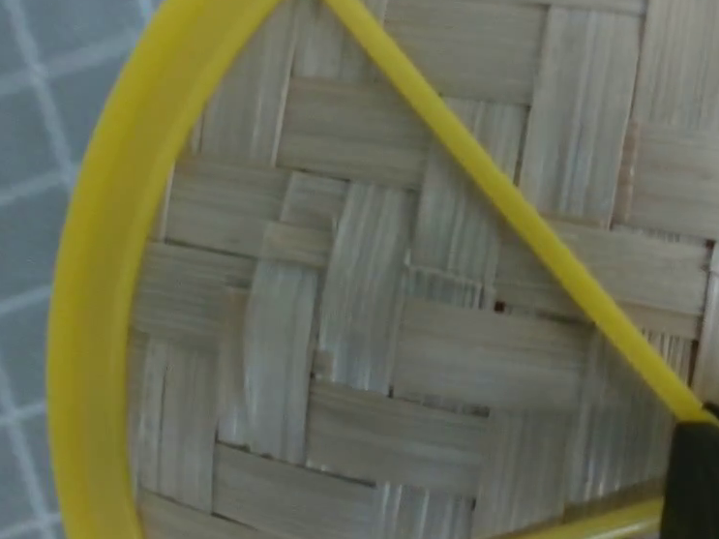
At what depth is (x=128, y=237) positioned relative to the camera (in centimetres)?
14.0

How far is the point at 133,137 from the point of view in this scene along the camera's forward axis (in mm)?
138

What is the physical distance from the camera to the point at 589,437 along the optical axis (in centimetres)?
12.0

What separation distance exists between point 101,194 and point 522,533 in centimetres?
8.1

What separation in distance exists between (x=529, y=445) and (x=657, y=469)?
18mm

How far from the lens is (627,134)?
0.389 ft

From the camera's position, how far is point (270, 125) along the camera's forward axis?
0.135m

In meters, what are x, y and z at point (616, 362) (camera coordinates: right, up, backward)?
(0.036, -0.013, -0.119)

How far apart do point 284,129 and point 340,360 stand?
3.6 centimetres

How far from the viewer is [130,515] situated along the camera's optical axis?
0.476ft

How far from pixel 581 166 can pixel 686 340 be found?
2.8 cm

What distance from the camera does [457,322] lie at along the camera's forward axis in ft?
0.405

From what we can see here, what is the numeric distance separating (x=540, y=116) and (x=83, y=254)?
0.241 ft

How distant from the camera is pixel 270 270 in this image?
133 mm

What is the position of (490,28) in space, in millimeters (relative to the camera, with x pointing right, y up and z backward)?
(19, 34, -124)

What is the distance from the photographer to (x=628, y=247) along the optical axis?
0.119 meters

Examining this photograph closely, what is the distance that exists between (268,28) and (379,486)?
0.233 feet

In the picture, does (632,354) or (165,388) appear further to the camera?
(165,388)

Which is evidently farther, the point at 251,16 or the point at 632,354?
the point at 251,16

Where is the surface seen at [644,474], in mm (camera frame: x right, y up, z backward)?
(39, -28, -118)
